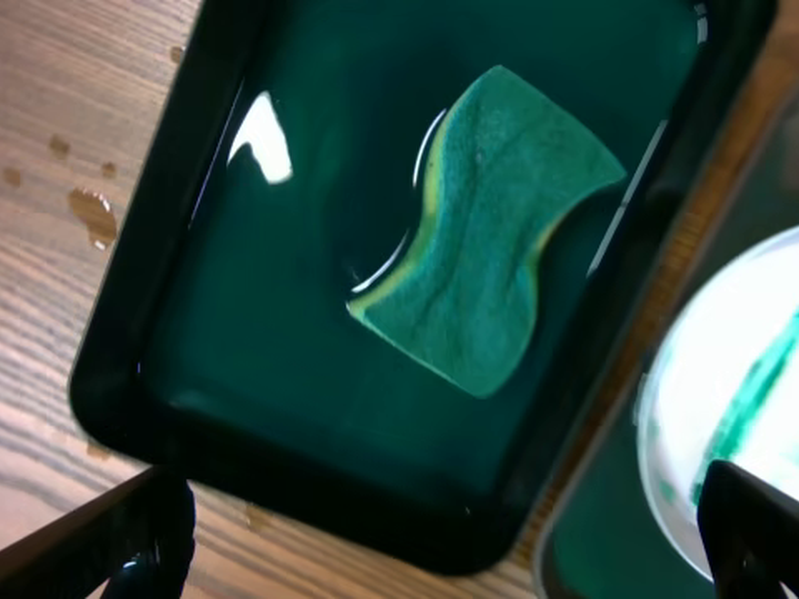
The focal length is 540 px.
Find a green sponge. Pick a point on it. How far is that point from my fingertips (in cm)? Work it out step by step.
Where the fingertips would meet: at (442, 492), depth: about 9.5 cm
Green sponge: at (518, 160), depth: about 20.4 cm
Forward = object depth - fingertip depth = 20.4 - 9.5 = 10.9 cm
Right of the fingertips: about 2.8 cm
Down from the fingertips: about -8.7 cm
Straight-line distance = sqrt(forward^2 + right^2 + down^2) = sqrt(10.9^2 + 2.8^2 + (-8.7)^2) = 14.2 cm
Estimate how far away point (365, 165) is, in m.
0.23
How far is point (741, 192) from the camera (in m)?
0.24
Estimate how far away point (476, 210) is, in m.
0.21
